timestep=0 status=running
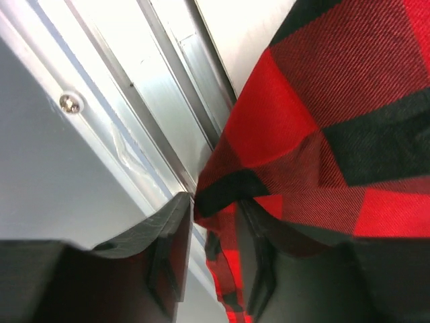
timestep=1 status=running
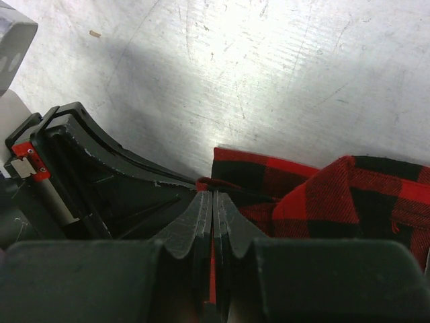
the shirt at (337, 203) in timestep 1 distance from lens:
5.5 inches
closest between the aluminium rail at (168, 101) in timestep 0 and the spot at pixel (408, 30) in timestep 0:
the spot at pixel (408, 30) in timestep 0
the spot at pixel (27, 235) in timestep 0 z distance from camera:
9.6 inches
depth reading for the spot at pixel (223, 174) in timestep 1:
7.6 inches
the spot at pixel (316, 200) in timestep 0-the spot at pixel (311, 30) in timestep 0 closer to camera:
the spot at pixel (311, 30) in timestep 0
